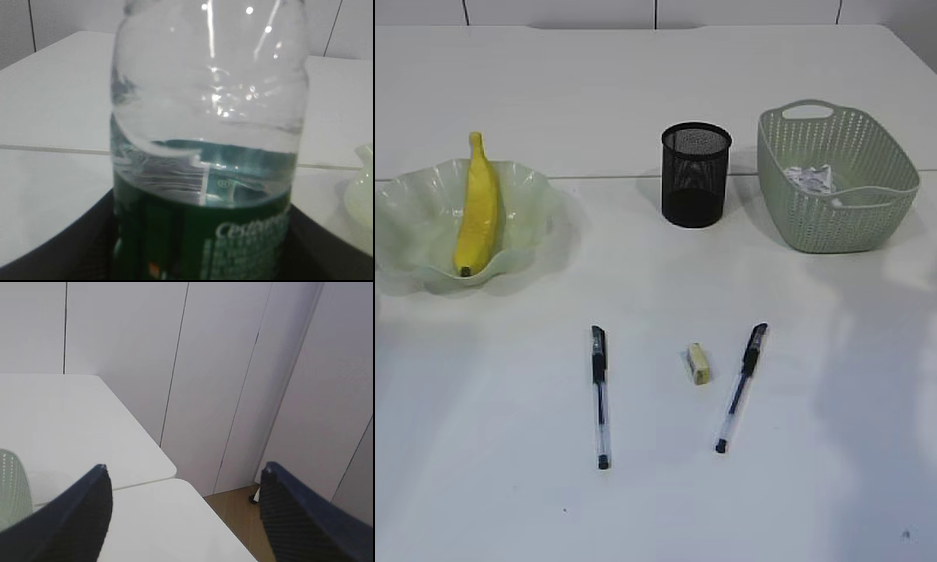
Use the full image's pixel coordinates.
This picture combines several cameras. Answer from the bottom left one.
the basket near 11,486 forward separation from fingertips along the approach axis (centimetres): 20.3
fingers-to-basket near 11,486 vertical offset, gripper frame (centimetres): down: 16.8
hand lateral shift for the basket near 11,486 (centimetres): left: 22.0
